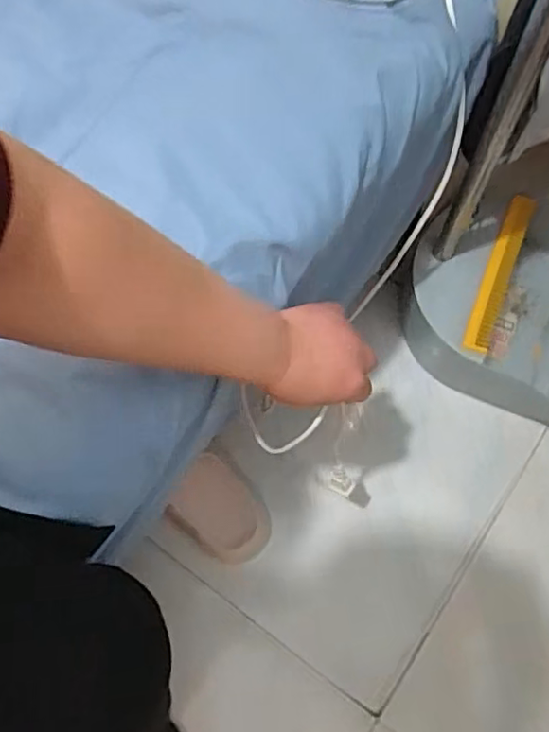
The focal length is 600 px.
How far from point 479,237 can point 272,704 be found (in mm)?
643

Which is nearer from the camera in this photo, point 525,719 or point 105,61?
point 105,61

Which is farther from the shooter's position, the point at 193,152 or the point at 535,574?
the point at 535,574

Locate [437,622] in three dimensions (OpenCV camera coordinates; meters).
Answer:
(0.204, 0.322, 0.753)

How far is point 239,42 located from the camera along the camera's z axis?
0.510 metres

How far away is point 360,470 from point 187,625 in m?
0.294

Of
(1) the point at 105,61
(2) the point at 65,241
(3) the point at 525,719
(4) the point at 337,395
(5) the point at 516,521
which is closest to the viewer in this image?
(2) the point at 65,241

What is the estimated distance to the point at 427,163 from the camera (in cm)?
56.8

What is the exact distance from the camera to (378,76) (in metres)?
0.473

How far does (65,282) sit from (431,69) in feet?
1.255

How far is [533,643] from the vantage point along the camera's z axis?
74.1cm

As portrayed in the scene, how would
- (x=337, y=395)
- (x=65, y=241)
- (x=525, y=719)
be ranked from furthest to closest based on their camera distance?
(x=525, y=719) > (x=337, y=395) > (x=65, y=241)

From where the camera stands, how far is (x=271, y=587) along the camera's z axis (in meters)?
0.772

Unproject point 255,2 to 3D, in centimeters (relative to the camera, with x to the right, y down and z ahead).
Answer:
(-1.7, -31.3, 52.1)

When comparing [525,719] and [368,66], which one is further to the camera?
[525,719]

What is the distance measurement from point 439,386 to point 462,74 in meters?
0.445

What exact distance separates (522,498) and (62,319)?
708 mm

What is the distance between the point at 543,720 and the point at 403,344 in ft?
1.624

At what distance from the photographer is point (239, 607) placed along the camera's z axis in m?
0.761

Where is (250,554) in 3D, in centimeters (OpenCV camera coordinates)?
(-3.1, 23.9, 75.8)

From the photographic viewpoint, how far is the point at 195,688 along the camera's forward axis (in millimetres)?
731

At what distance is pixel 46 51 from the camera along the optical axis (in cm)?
53.1

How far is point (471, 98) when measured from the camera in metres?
0.579
